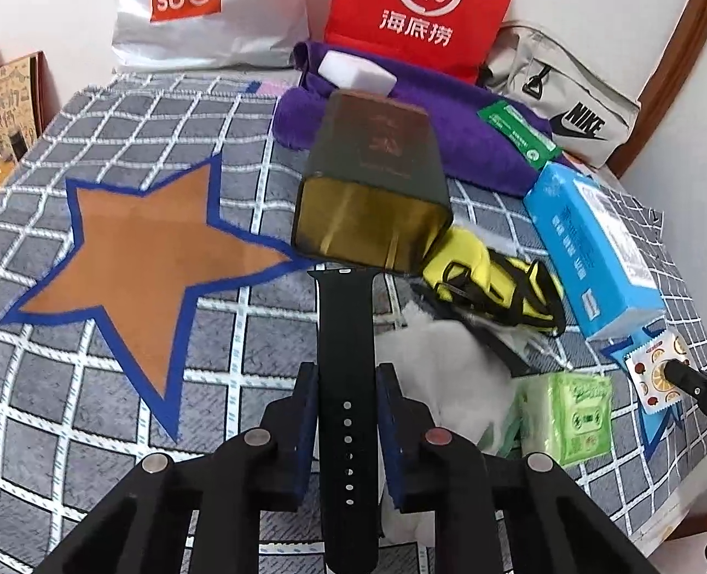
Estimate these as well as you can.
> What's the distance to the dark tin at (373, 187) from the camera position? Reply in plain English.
Depth: 15.7 centimeters.
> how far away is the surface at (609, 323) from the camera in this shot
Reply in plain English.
Maybe 19.9 centimeters.
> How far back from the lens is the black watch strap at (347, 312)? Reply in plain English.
The camera is 12.3 centimeters from the black watch strap at (347, 312).
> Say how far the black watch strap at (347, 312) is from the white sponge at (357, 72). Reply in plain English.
Roughly 28.4 centimeters.
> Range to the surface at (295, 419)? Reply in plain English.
8.5 centimeters, roughly.
